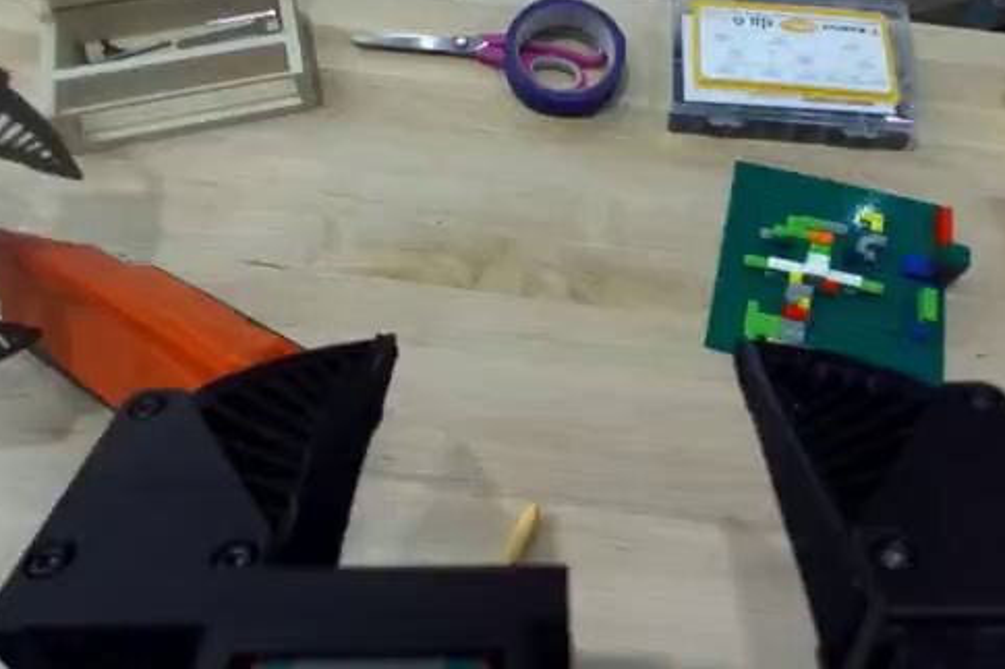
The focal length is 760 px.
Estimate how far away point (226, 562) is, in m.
0.109
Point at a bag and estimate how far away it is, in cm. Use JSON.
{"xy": [133, 317], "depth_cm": 42.2}
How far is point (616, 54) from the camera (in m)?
0.596
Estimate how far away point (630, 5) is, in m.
0.662
